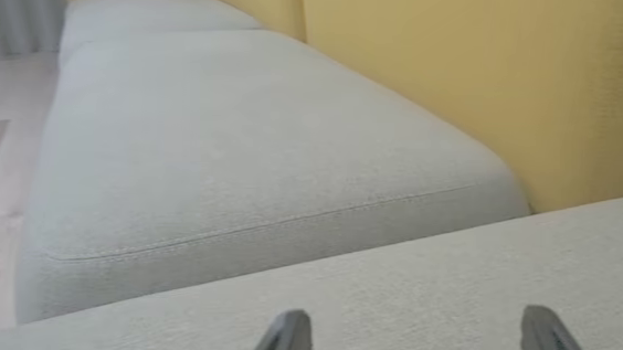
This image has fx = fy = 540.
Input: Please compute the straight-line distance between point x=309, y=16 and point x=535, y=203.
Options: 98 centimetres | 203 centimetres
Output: 98 centimetres
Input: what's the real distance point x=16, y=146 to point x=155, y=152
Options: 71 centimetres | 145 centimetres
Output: 145 centimetres
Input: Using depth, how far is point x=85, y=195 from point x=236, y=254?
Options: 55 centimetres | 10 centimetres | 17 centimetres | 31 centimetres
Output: 17 centimetres
